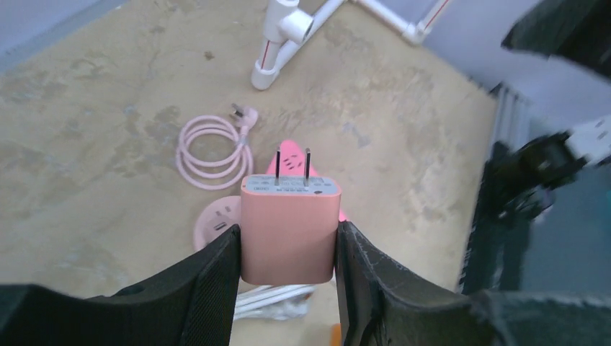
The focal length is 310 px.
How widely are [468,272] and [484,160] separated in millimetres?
256

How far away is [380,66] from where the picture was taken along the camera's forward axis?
0.65 m

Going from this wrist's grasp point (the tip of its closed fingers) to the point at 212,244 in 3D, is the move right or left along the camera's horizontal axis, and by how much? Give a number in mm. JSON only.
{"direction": "left", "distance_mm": 28}

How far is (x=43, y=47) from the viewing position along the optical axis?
425 mm

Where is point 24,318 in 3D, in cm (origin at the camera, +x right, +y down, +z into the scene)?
(-3.2, 1.6, 3.4)

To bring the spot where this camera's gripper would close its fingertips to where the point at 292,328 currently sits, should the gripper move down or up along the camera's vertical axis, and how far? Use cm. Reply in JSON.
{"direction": "down", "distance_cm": 16.8}

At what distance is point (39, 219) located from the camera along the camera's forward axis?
13.56 inches

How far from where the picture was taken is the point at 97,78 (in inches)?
17.00

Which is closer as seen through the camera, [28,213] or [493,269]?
[28,213]

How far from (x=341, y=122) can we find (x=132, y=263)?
383 mm

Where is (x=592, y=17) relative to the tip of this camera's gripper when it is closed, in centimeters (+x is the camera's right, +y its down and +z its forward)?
(16.6, -11.2, 2.4)

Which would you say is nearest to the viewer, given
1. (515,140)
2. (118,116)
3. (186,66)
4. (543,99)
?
(118,116)

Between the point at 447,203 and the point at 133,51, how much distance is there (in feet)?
1.90

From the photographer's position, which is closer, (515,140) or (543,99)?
(515,140)

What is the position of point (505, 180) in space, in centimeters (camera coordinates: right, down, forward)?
(37.2, 0.9, 58.5)

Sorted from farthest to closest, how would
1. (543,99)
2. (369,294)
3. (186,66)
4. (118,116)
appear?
(543,99) > (186,66) > (118,116) > (369,294)

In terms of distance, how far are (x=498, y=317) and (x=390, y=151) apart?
551mm

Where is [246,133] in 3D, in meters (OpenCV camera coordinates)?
(-0.093, -0.062, 0.455)

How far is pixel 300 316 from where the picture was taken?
368 mm

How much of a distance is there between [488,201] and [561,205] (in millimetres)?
220

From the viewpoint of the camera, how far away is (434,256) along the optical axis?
19.93 inches

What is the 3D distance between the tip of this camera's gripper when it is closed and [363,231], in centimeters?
34.9

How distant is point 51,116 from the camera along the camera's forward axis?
15.40 inches

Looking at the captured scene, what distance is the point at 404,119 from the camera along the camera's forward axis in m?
0.61

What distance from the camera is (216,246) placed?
0.11m

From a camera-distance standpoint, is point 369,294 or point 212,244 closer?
point 369,294

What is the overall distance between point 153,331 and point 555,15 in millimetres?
210
